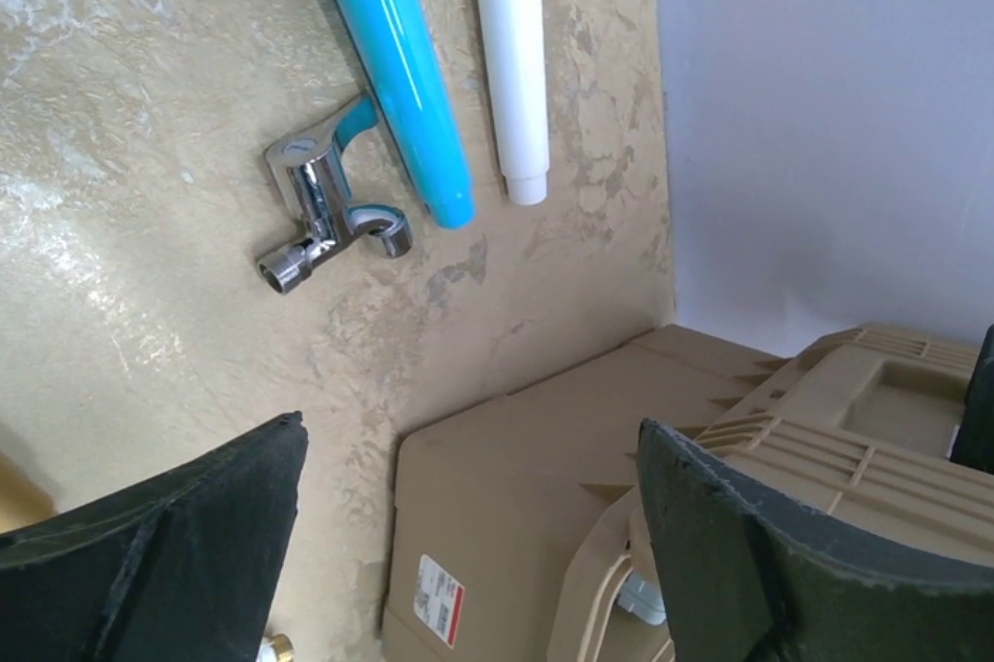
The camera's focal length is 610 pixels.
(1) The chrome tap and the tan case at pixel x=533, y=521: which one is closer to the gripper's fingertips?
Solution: The chrome tap
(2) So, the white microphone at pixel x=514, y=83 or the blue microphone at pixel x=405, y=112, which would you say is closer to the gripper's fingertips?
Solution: The blue microphone
